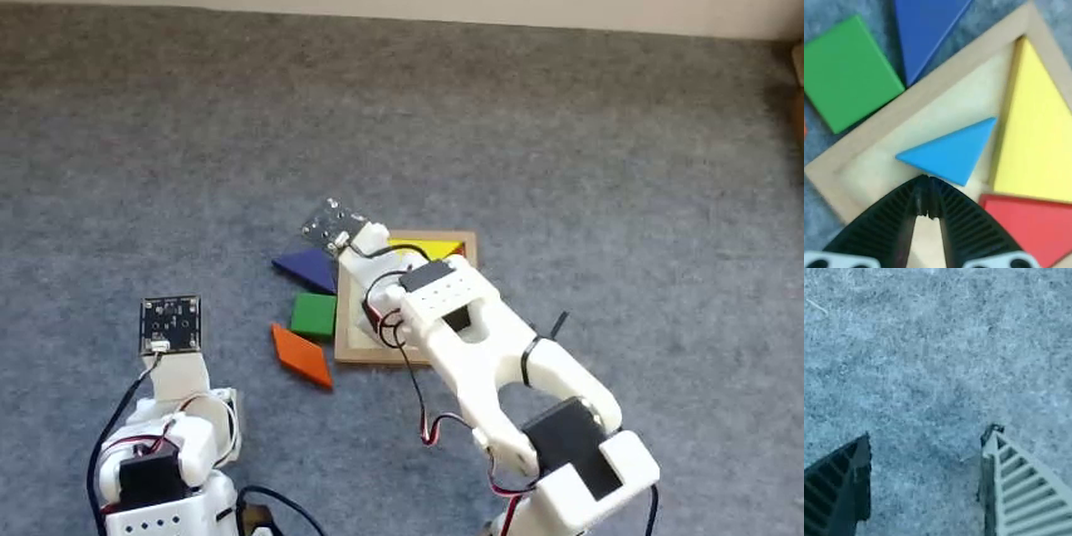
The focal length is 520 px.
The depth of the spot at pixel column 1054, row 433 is 131 mm.
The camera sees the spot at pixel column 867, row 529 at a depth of 131 mm.
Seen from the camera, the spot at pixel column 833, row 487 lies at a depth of 109 mm.
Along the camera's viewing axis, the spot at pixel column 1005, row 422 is 131 mm out.
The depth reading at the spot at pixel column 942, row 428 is 131 mm.
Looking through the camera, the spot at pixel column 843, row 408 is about 131 mm away.
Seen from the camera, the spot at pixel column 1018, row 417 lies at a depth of 131 mm.
